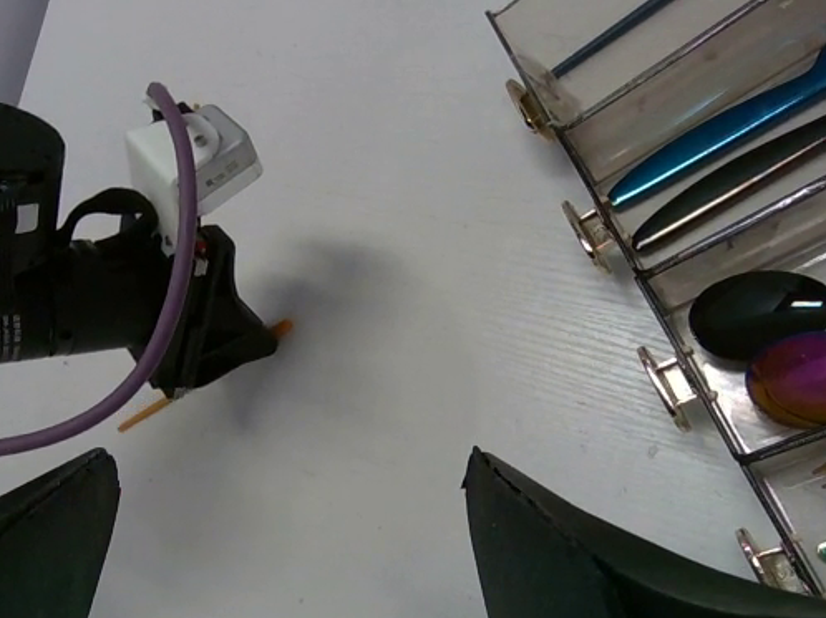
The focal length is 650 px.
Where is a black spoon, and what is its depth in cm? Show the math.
Pixel: (752, 310)
Opposite edges: (755, 272), (783, 339)
Span in pixels = √((783 − 755)² + (339 − 272)²) = 73 px
Actual span ≈ 3.1 cm
Distance from the camera = focal length × actual span ÷ span in pixels = 650 × 3.1 ÷ 73 = 27.6 cm
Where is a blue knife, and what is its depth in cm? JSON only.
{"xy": [770, 108], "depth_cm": 29.0}
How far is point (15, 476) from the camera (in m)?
0.62
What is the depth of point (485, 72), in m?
0.39
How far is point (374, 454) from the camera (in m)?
0.39
